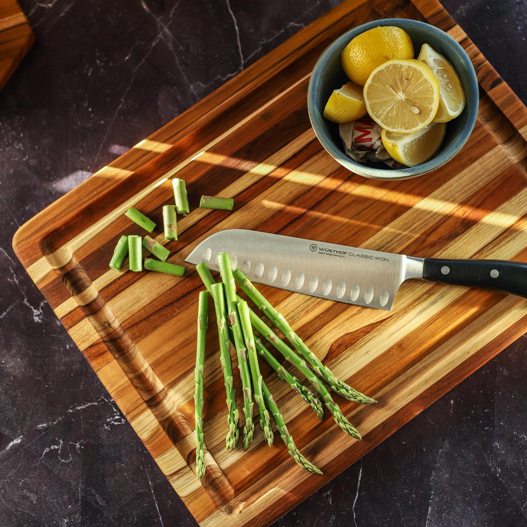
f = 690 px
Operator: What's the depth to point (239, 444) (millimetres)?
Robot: Relative to the camera, point (239, 444) sits at a depth of 549 mm.
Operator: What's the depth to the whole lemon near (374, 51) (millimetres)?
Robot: Relative to the camera, the whole lemon near (374, 51) sits at a depth of 499 mm.
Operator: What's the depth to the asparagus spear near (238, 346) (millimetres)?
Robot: Relative to the camera, the asparagus spear near (238, 346) sits at a depth of 534 mm.
